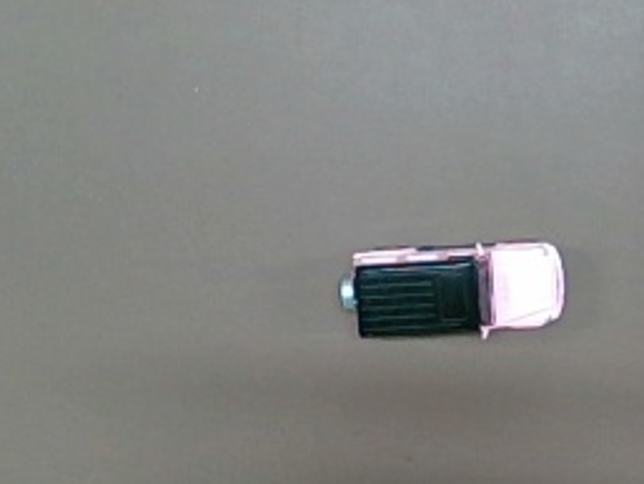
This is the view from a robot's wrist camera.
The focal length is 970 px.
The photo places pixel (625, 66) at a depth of 0.571 metres.
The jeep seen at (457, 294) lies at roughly 0.561 metres from the camera.
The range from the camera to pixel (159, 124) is 0.627 metres.
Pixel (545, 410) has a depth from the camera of 0.601 metres.
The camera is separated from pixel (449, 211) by 0.600 metres.
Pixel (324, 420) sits 0.627 metres from the camera.
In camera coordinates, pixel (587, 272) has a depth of 0.588 metres.
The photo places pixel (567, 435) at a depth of 0.600 metres.
